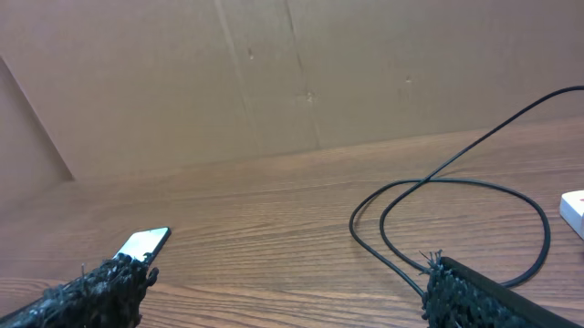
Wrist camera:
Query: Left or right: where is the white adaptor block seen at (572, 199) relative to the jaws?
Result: right
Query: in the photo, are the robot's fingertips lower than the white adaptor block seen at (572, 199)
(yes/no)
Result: yes
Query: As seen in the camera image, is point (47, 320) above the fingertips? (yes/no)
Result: no
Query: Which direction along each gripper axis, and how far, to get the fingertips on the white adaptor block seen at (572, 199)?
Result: 11.1 inches to the right, 3.3 inches down and 7.2 inches forward
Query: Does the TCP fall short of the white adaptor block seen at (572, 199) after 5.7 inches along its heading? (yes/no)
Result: yes
